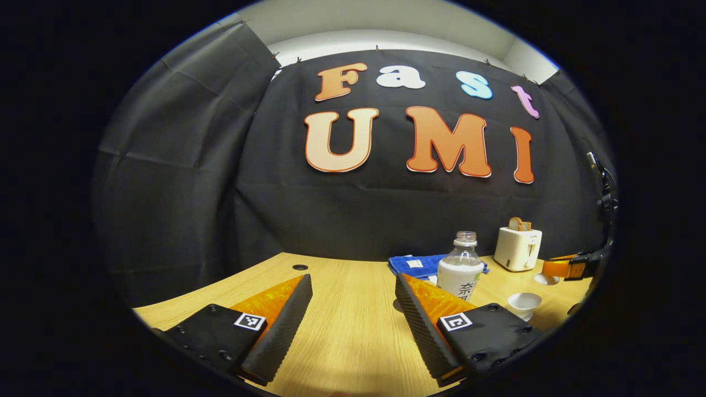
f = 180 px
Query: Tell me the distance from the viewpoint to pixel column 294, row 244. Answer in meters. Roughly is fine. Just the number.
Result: 0.65
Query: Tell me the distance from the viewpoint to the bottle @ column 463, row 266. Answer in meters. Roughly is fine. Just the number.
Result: 0.16
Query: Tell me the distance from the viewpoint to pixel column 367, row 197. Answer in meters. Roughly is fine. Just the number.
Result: 0.61
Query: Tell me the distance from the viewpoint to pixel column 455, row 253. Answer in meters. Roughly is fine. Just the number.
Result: 0.18
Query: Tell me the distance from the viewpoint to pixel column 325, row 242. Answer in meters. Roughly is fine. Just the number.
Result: 0.63
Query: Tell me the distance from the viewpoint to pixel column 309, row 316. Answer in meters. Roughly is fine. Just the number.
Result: 0.26
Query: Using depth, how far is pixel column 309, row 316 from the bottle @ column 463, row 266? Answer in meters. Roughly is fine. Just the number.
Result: 0.28
